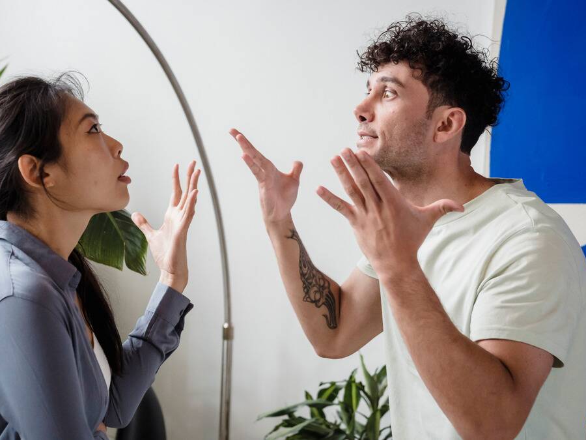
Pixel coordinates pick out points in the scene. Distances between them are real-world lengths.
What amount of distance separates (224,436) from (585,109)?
1757mm

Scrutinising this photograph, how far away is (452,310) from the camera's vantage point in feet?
4.84

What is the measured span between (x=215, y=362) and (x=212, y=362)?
15 mm

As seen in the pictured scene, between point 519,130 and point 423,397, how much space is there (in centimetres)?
121

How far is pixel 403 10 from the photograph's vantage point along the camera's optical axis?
2649mm

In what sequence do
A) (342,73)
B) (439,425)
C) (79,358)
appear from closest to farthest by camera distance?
1. (79,358)
2. (439,425)
3. (342,73)

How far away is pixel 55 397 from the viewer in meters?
1.04

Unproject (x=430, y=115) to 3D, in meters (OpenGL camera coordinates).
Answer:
(0.31, 0.23, -1.69)

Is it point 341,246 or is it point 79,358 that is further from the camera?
point 341,246

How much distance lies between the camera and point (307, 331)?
1.77 meters

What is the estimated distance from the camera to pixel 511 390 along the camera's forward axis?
1.21 m

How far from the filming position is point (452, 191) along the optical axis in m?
1.62

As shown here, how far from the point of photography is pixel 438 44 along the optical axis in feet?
5.74

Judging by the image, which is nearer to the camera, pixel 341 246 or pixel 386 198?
pixel 386 198

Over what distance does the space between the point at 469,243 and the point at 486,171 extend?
42.1 inches

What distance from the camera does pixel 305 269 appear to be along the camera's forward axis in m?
1.76

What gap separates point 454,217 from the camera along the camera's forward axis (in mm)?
1574

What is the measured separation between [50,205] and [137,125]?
1858mm

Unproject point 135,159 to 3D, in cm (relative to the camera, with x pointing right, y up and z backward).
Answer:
(-67, 26, -312)

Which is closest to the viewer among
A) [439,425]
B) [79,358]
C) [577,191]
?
[79,358]

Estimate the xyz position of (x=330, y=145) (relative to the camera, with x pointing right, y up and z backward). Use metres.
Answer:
(0.14, 0.28, -2.81)

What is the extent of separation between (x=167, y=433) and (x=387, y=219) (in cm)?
231

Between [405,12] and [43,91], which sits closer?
[43,91]
